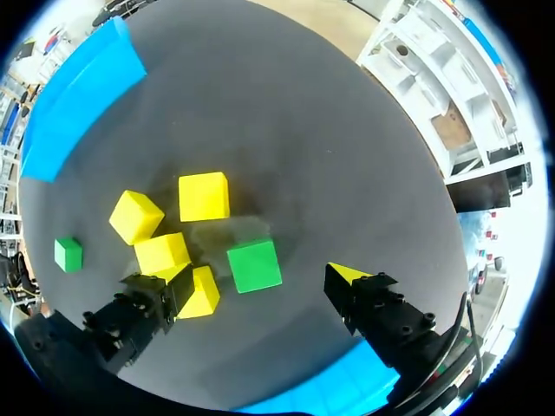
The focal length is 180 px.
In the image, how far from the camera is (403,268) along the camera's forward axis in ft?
0.450

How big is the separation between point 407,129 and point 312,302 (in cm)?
20.7

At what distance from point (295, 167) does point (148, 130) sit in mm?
142

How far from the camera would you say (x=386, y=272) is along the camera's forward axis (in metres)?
0.137

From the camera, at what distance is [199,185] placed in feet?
0.361

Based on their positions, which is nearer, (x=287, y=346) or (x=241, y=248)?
(x=241, y=248)

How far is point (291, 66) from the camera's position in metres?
0.152

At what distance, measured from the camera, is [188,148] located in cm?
14.0

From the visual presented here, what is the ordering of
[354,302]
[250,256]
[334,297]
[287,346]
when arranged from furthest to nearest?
1. [287,346]
2. [250,256]
3. [334,297]
4. [354,302]

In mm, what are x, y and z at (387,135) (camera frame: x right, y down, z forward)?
(123, -68, 148)

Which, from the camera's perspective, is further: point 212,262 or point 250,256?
point 212,262

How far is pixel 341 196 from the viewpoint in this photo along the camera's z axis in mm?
141

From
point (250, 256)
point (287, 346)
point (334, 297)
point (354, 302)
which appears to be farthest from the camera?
point (287, 346)

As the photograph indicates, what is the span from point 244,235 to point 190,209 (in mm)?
46

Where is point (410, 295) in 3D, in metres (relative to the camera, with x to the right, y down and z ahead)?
(0.158, 0.103, 0.135)

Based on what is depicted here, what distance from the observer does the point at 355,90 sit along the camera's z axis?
0.152m

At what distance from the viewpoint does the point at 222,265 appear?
133 millimetres

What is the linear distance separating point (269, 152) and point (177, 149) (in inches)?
3.11

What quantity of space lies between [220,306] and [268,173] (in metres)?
0.114

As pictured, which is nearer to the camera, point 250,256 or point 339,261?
point 250,256

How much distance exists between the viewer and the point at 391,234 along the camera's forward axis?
0.140 meters

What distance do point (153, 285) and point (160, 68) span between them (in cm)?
22.6

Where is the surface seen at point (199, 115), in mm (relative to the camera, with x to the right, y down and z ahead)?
(-60, -78, 143)
